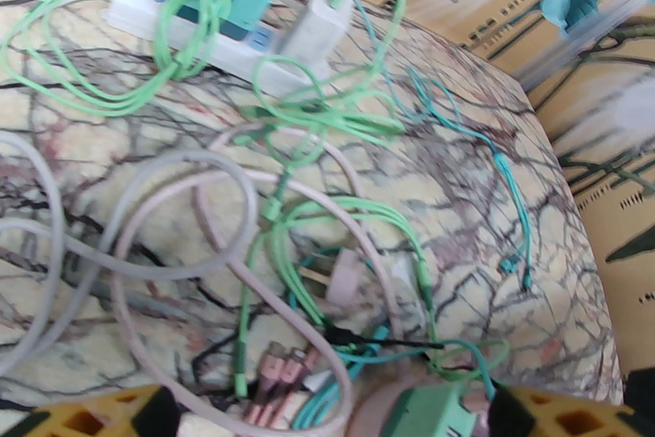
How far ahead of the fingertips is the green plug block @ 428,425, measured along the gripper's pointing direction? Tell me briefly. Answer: 4.1 cm forward.
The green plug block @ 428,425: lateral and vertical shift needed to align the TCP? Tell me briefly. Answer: You'd go 5.4 cm to the right and 8.5 cm down.
